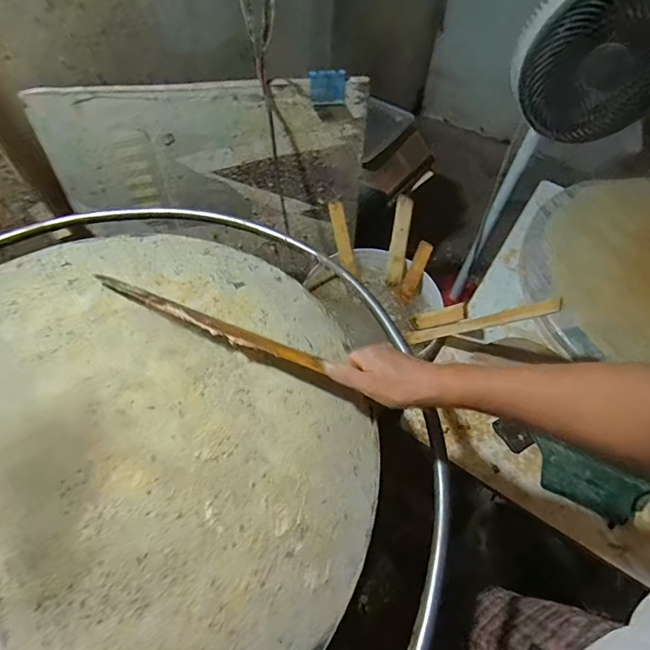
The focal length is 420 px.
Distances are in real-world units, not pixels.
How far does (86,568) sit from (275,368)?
0.924 feet

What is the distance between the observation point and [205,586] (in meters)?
0.41

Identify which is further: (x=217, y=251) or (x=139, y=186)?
(x=139, y=186)

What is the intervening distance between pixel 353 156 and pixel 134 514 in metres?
0.77

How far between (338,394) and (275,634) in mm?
253

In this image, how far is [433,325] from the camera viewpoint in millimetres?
814

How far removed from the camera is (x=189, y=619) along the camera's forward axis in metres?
0.40

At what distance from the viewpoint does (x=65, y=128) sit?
750 mm

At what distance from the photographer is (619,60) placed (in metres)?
0.82

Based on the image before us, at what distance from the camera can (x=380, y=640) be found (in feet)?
3.54

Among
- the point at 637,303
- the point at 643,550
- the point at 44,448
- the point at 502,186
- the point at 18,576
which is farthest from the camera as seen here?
the point at 502,186

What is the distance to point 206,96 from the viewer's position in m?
0.76

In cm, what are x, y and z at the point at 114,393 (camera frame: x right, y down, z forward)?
(-25.5, 8.3, 51.2)

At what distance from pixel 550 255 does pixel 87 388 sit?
88.4 centimetres

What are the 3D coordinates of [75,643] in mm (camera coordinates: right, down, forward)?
(-225, 288, 382)

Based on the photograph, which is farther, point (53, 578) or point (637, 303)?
point (637, 303)

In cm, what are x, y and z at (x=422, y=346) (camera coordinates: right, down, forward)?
(19.2, 4.1, 82.7)

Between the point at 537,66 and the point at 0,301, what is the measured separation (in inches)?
39.68

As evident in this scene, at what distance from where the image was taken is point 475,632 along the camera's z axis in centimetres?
64.8

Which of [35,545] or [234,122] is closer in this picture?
[35,545]

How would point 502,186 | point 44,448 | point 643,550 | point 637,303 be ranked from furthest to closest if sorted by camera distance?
point 502,186
point 637,303
point 643,550
point 44,448

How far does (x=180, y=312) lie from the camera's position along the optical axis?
540mm

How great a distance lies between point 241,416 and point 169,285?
0.23 metres
